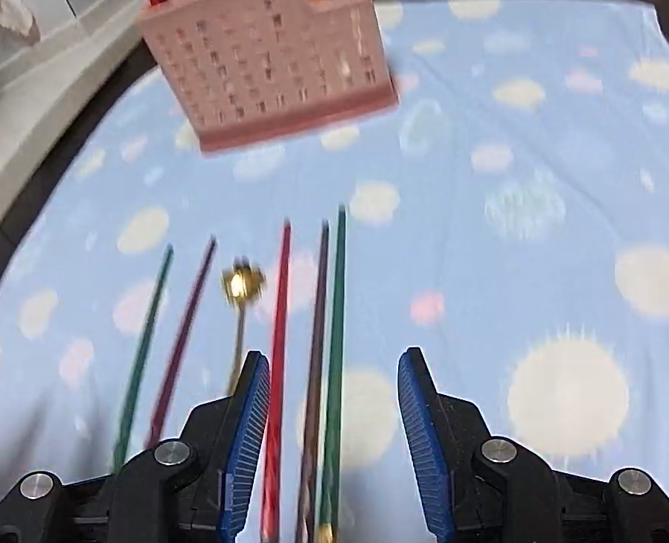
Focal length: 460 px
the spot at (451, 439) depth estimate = 8.3 centimeters
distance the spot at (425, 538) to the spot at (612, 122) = 30.7 centimeters
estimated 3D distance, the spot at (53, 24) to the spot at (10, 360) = 76.7 centimeters
